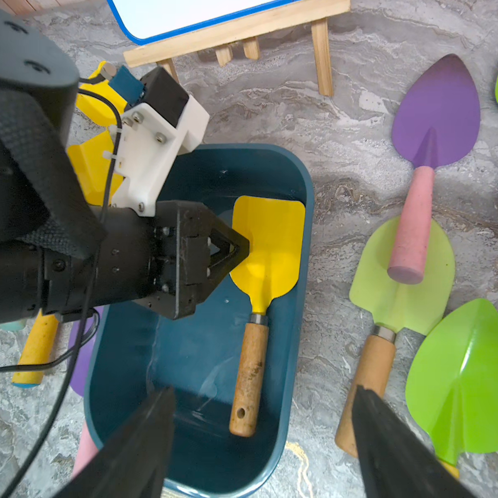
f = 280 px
Suppose the purple shovel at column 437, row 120 moved straight down the image without any sideways drift. Would it end up in the left half of the frame?

No

If y increases upward from the bottom of the image, is the y of the purple shovel minus the y of the pink handle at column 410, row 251 negative or positive?

Positive

Would the NumPy slice img[:, :img.shape[1] // 2] include the pink handle?

No

